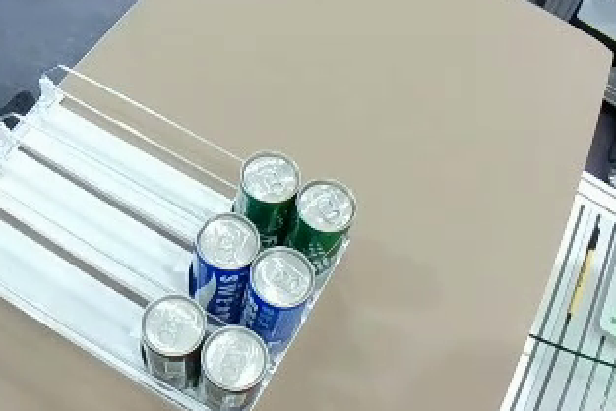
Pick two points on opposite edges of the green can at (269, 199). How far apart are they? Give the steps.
Physical size ≈ 4.8 cm
Edge pixels: (238, 192), (294, 205)
Size in the image = √((294 − 238)² + (205 − 192)²) = 57 px
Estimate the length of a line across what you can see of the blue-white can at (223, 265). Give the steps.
Physical size ≈ 4.5 cm
Edge pixels: (193, 258), (248, 272)
Size in the image = √((248 − 193)² + (272 − 258)²) = 57 px
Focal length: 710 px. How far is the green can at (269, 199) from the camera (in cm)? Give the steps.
Distance from the camera = focal length × physical size / size in the image = 710 × 4.8 / 57 = 59.8 cm
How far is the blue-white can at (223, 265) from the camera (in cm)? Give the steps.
Distance from the camera = focal length × physical size / size in the image = 710 × 4.5 / 57 = 56.1 cm
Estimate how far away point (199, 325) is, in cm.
54.6
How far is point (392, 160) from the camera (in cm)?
78.3
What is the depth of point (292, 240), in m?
0.613
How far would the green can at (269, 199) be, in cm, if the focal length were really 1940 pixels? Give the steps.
Distance from the camera = focal length × physical size / size in the image = 1940 × 4.8 / 57 = 163.4 cm
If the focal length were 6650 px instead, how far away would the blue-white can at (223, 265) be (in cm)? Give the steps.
Distance from the camera = focal length × physical size / size in the image = 6650 × 4.5 / 57 = 525.0 cm
